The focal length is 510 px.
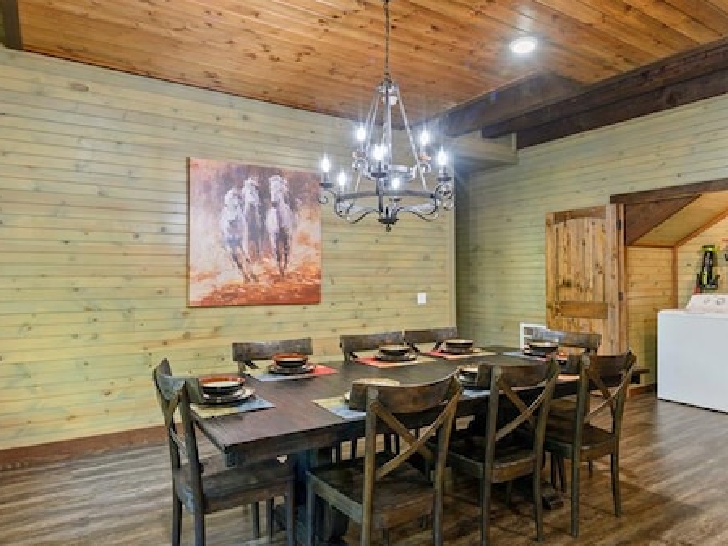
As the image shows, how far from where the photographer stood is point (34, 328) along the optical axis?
3653 mm

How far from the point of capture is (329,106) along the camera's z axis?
4892mm

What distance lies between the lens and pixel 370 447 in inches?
75.9

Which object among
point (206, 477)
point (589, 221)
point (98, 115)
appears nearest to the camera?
point (206, 477)

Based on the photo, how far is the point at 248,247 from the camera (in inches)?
179

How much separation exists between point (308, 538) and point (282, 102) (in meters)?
3.75

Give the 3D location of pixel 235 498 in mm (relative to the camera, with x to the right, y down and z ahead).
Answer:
(-536, 939, 2090)

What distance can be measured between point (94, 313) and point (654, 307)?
5.99 m

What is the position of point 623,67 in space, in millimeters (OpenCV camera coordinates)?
(2052, -1633, 4181)

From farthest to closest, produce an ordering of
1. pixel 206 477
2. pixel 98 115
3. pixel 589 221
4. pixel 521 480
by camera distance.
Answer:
pixel 589 221
pixel 98 115
pixel 521 480
pixel 206 477

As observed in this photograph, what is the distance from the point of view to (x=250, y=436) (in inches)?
72.4

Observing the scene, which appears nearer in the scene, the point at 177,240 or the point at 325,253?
the point at 177,240

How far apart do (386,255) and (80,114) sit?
308cm

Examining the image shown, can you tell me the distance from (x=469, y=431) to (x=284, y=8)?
111 inches

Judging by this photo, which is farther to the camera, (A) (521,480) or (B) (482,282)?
(B) (482,282)

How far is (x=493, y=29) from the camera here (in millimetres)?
3539

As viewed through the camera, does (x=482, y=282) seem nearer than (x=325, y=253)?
No

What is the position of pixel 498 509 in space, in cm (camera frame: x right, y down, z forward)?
(77, 136, 294)

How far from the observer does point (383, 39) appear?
12.0 feet

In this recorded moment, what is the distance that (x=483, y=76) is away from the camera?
4.36 meters

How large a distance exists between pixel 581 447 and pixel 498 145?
14.8ft

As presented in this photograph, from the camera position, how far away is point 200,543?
6.59ft

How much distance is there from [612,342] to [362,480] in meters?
4.34
